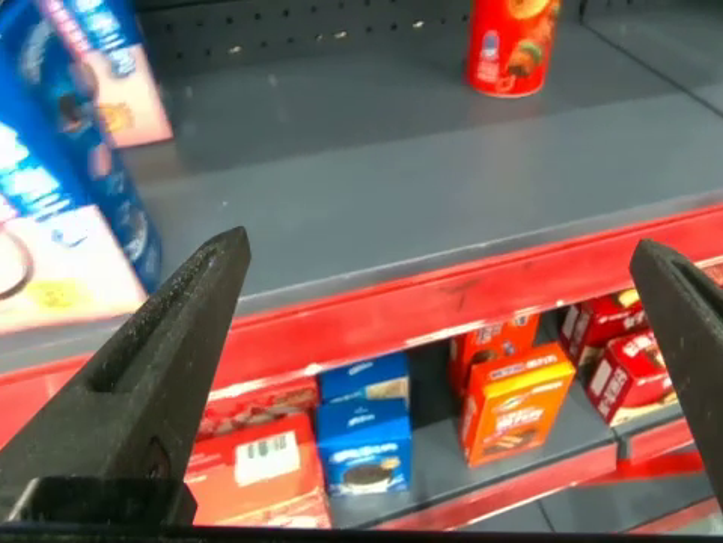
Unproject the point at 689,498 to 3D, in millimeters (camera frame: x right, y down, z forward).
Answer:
(648, 449, 919)

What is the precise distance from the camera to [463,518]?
60.0 centimetres

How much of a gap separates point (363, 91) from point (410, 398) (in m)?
0.42

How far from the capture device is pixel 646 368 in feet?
1.90

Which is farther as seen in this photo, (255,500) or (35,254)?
(255,500)

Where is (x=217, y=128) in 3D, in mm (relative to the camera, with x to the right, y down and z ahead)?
(-110, -110, 393)

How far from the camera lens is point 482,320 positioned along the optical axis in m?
0.30

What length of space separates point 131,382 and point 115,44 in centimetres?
31.8

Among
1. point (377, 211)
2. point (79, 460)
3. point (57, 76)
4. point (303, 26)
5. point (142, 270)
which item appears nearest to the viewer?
point (79, 460)

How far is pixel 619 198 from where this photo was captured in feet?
1.01

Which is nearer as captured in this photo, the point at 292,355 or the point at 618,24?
the point at 292,355

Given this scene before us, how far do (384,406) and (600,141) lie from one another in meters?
0.34

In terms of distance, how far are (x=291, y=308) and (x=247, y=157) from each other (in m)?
0.14

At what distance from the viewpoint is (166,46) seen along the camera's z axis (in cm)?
44.2

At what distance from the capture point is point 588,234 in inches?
11.53

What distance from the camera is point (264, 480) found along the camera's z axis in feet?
1.58

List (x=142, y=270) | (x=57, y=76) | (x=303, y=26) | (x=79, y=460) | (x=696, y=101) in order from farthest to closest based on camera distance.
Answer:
1. (x=303, y=26)
2. (x=696, y=101)
3. (x=142, y=270)
4. (x=57, y=76)
5. (x=79, y=460)

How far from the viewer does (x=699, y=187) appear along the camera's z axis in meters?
0.31

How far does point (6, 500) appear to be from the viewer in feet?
0.21

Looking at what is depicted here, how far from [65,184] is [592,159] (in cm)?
31.5

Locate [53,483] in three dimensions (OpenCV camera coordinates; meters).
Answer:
(-0.038, 0.026, 0.064)

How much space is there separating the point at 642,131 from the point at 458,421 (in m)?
0.43

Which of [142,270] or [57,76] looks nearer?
[57,76]
